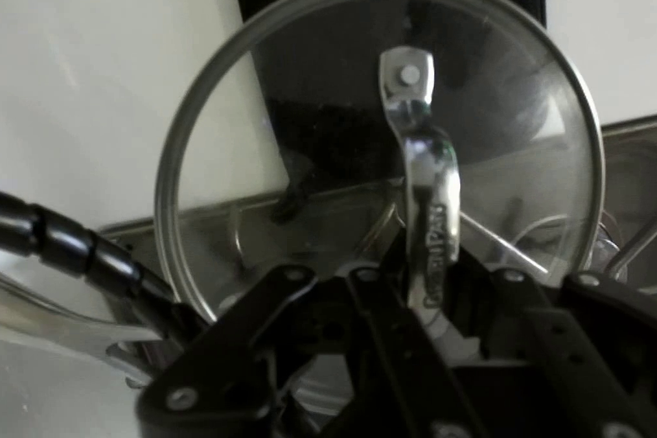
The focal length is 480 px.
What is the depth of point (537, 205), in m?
0.19
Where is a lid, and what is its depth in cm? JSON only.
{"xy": [528, 122], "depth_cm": 18.4}
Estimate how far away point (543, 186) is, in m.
0.19
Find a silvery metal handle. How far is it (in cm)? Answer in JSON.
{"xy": [407, 70], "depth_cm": 15.9}
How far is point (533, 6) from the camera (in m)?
0.28
